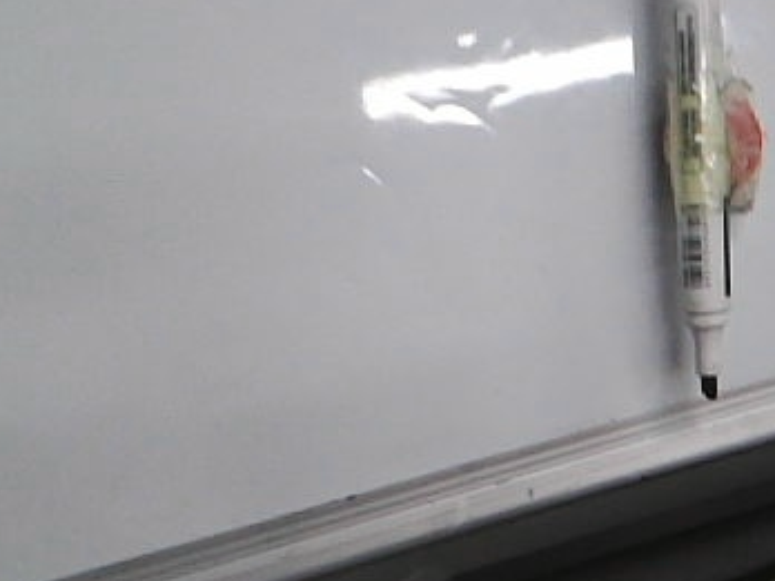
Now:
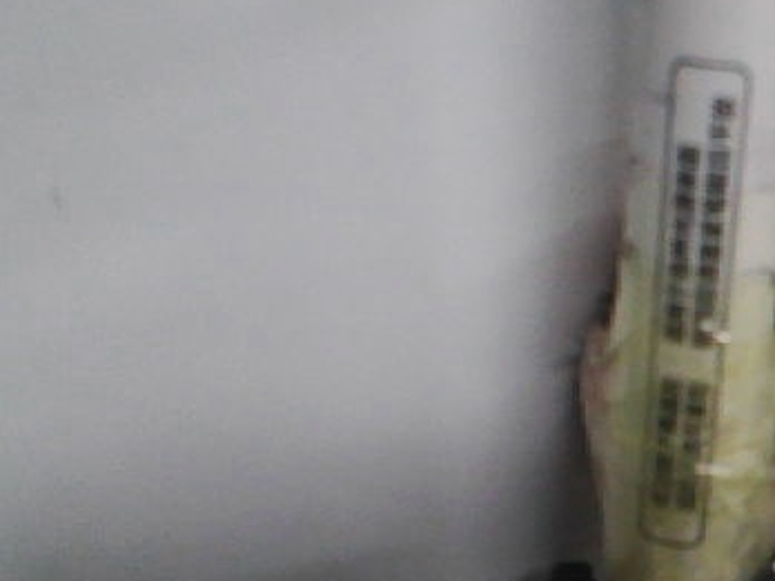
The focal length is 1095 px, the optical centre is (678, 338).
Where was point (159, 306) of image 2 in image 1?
[551, 122]
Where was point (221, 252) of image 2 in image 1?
[574, 107]
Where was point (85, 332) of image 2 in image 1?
[527, 127]
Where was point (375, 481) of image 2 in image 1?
[604, 211]
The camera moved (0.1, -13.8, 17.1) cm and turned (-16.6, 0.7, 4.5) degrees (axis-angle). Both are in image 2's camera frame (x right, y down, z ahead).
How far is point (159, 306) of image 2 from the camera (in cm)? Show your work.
Same point in image 1: (551, 122)
Lens distortion: small
Without the rotation = (551, 122) rotated by (16.6, -0.7, -4.5) degrees = (491, -226)
Disparity in y = -226 - 306 = -532 px
Pixels from centre = -226 - 338 = -564 px
Depth = (focal length * move down - pixels from centre * move ahead) / disparity = (1095 * (-13.8) - (-564) * 17.1) / (-532) = (-15111 - (-9644.4)) / (-532) = -5466.6 / (-532) = 10.3 cm
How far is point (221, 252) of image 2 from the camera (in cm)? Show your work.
Same point in image 1: (574, 107)
Lens distortion: small
Without the rotation = (574, 107) rotated by (16.6, -0.7, -4.5) degrees = (515, -246)
Disparity in y = -246 - 252 = -498 px
Pixels from centre = -246 - 338 = -584 px
Depth = (focal length * move down - pixels from centre * move ahead) / disparity = (1095 * (-13.8) - (-584) * 17.1) / (-498) = (-15111 - (-9986.4)) / (-498) = -5124.6 / (-498) = 10.3 cm
